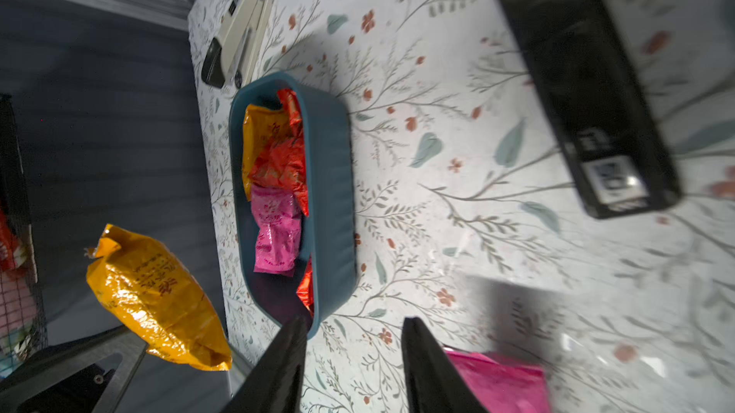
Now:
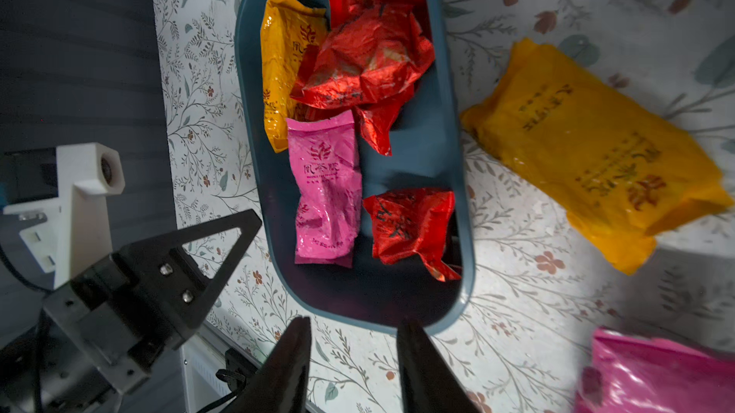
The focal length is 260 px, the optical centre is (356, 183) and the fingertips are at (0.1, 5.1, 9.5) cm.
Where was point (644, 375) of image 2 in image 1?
[468, 380]
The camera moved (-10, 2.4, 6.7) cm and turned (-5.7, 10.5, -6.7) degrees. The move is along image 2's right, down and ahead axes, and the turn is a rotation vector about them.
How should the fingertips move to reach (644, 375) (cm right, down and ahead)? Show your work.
In image 1: (468, 380)
Lens distortion: small
Corrected for the turn = (468, 380) rotated by (5.7, -10.5, 6.7) degrees = (391, 341)
Parallax in x = 391 - 644 = -253 px
Pixels from centre = 391 - 356 = 35 px
Depth = (focal length · move right - pixels from centre · move ahead) / parallax = (260 · (-10) - 35 · 6.7) / (-253) = (-2600 - 234.5) / (-253) = -2834.5 / (-253) = 11.2 cm
Right of the camera ≈ 12.5 cm
Down from the camera ≈ 7.8 cm
Offset = (right, down, depth) - fingertips = (12.5, 7.8, 11.2) - (0.1, 5.1, 9.5) = (12.4, 2.7, 1.7) cm
Between the fingers? no
